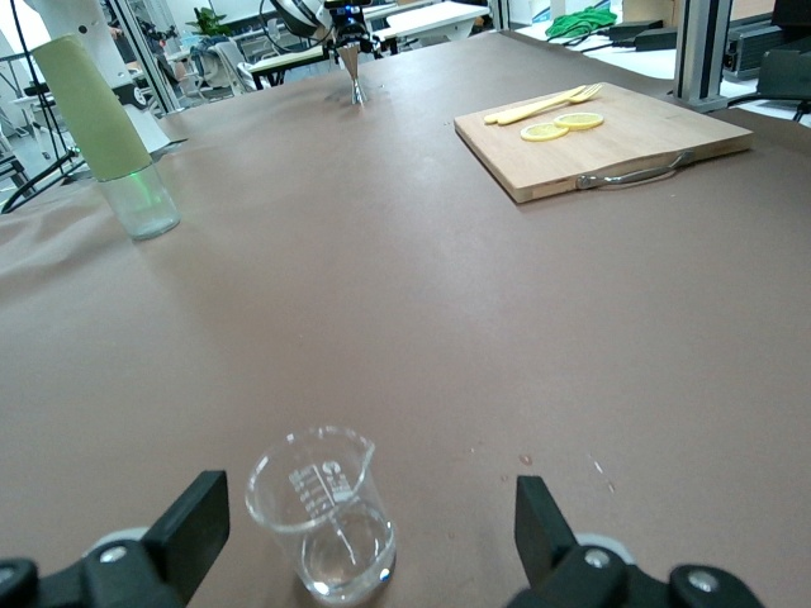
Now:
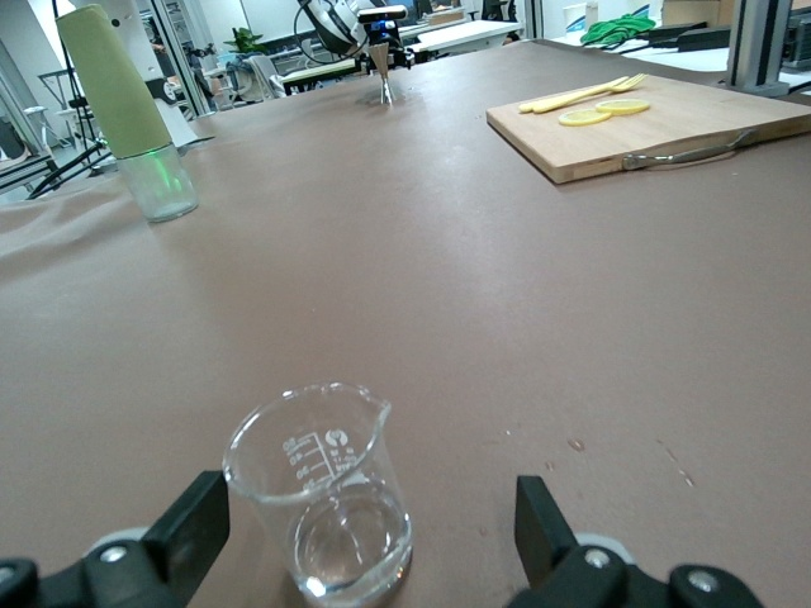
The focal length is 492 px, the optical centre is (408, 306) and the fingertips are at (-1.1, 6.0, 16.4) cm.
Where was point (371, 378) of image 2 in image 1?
[356, 403]
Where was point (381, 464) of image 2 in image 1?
[368, 487]
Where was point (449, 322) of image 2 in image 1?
[422, 348]
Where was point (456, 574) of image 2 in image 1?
[431, 570]
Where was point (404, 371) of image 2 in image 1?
[384, 397]
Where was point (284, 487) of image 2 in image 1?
[291, 509]
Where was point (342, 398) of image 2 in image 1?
[335, 439]
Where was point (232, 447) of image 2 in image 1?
[250, 488]
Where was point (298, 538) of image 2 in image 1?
[304, 548]
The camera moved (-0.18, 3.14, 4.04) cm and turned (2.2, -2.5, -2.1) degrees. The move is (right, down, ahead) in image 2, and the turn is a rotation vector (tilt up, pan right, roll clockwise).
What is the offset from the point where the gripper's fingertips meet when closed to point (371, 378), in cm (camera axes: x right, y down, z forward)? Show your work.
Same point in image 1: (356, 403)
Lens distortion: small
Corrected for the turn = (356, 403) rotated by (-2.2, 2.5, 2.1) degrees = (373, 421)
Shift in y = 421 - 378 = 43 px
Pixels from centre = 421 - 306 = 115 px
Depth = (focal length × move down - pixels from centre × move ahead) / shift = (492 × 3.14 - 115 × 4.04) / 43 = (1544.88 - 464.6) / 43 = 1080.28 / 43 = 25.1 cm
Right of the camera = (x - centre x) × depth / focal length = (371 - 408) × 25.1 / 492 = -1.9 cm
Down from the camera = (y - centre y) × depth / focal length = (378 - 306) × 25.1 / 492 = 3.7 cm
Offset = (right, down, depth) - fingertips = (-1.9, 3.7, 25.1) - (-1.1, 6.0, 16.4) = (-0.8, -2.3, 8.7) cm
Would the fingertips close on that exact spot? no
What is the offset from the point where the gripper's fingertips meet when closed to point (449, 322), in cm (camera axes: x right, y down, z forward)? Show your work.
Same point in image 1: (422, 348)
Lens distortion: small
Corrected for the turn = (422, 348) rotated by (-2.2, 2.5, 2.1) degrees = (442, 368)
Shift in y = 368 - 322 = 46 px
Pixels from centre = 368 - 306 = 62 px
Depth = (focal length × move down - pixels from centre × move ahead) / shift = (492 × 3.14 - 62 × 4.04) / 46 = (1544.88 - 250.48) / 46 = 1294.4 / 46 = 28.1 cm
Right of the camera = (x - centre x) × depth / focal length = (449 - 408) × 28.1 / 492 = 2.3 cm
Down from the camera = (y - centre y) × depth / focal length = (322 - 306) × 28.1 / 492 = 0.9 cm
Offset = (right, down, depth) - fingertips = (2.3, 0.9, 28.1) - (-1.1, 6.0, 16.4) = (3.4, -5.1, 11.7) cm
Would the fingertips close on that exact spot? no
